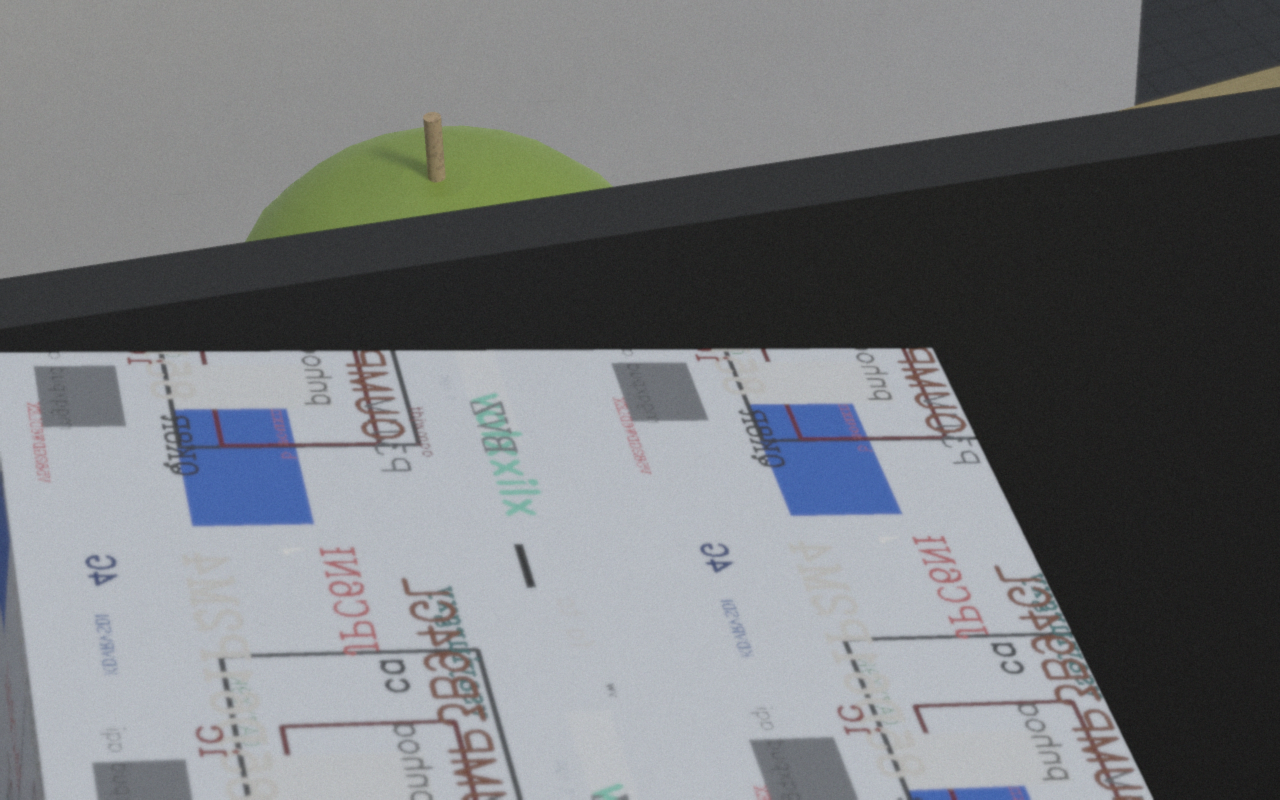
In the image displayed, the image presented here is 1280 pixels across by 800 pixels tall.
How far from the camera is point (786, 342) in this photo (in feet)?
1.345

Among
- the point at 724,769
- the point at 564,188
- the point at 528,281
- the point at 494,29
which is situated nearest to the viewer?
the point at 724,769

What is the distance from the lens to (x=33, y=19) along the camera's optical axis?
61.6 centimetres

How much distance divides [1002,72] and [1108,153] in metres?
0.309

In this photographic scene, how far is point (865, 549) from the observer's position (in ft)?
1.067

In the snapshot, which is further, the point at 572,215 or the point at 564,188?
the point at 564,188

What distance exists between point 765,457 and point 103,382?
0.202 feet

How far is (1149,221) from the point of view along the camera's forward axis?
1.349 ft

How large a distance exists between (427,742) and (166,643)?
0.024 metres

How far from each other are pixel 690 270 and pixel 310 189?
0.123 m

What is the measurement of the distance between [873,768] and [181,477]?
0.222ft

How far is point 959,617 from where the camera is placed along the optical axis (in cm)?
31.9

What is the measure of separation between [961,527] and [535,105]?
0.349 meters

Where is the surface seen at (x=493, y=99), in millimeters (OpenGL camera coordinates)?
(-27, 56, -665)

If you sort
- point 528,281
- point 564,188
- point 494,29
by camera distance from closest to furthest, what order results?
point 528,281
point 564,188
point 494,29

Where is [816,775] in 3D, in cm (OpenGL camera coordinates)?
(1.5, -3.1, -29.8)

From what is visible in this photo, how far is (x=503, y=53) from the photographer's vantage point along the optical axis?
66.0cm

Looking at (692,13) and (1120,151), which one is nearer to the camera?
(1120,151)

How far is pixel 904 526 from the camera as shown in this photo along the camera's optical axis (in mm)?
329

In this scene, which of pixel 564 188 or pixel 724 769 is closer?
pixel 724 769

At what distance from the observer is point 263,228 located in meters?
0.512

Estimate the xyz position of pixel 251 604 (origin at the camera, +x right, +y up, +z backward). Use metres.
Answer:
(-0.033, -0.017, -0.306)

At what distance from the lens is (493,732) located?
0.974ft
